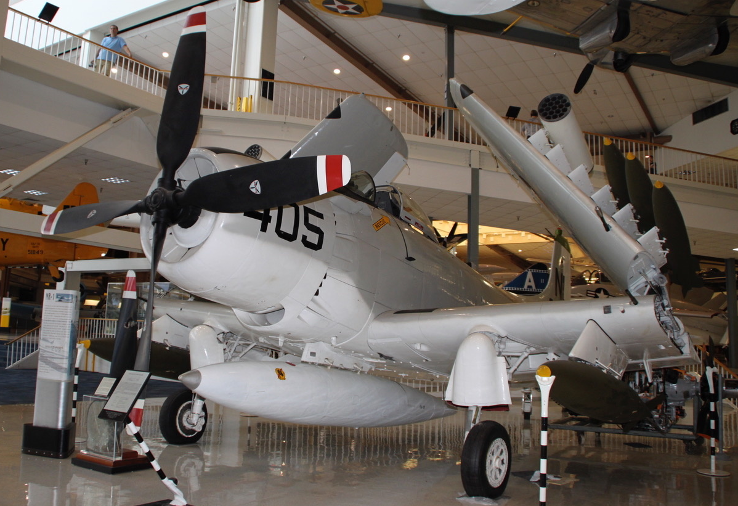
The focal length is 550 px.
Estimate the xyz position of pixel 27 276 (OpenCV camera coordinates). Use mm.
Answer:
(-21217, 1457, 34359)

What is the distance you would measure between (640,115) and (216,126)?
52.0 ft

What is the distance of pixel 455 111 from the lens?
14927 mm

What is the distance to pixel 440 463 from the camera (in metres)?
5.54

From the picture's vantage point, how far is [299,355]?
5580 millimetres

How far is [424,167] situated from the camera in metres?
13.1

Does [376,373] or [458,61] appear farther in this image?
[458,61]

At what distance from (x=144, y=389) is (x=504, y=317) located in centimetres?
273

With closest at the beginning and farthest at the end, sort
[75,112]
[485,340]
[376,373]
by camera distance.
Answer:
[485,340] → [376,373] → [75,112]

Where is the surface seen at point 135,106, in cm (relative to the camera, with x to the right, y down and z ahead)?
(-476, -297, 1127)

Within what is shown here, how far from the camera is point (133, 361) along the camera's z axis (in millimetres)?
4359

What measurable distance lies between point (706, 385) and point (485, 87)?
14.9 meters

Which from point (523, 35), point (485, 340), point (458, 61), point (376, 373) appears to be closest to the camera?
point (485, 340)

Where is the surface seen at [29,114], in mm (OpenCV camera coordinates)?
(-6218, -2529, 10143)

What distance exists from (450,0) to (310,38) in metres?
12.4

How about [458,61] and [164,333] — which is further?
[458,61]

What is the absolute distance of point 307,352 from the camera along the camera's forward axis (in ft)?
16.0

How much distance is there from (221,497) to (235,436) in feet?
8.49

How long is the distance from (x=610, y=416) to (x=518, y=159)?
2405mm

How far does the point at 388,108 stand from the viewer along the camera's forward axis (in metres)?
20.2

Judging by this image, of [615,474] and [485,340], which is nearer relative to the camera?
[485,340]

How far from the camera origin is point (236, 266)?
3900 mm

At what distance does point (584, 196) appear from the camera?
4680mm
